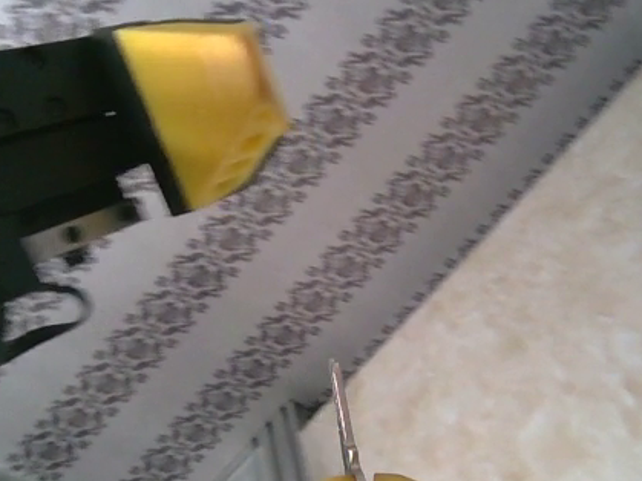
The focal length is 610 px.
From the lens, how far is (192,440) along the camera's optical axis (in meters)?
0.79

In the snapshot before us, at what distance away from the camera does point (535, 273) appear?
1.901 ft

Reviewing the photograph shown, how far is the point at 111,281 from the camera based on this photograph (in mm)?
694

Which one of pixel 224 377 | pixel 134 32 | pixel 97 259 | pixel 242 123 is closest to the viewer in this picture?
pixel 242 123

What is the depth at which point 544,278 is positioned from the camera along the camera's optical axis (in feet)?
1.86

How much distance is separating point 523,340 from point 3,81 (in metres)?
0.47

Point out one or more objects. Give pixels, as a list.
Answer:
- key [345,429]

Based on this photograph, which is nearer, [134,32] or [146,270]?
[134,32]

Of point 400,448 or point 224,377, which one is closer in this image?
point 400,448

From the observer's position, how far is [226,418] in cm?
78.4

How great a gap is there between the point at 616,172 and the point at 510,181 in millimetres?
177

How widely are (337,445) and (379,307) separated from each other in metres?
0.19

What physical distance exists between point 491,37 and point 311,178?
0.846 ft

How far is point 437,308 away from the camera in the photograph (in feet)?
2.19

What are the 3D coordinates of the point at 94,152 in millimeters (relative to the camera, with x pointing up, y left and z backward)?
(28, 73, -202)

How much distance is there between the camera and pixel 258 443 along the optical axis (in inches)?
30.90

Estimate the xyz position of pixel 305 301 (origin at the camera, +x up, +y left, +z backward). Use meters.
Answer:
(-0.076, 0.018, -0.750)

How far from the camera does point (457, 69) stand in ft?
2.27
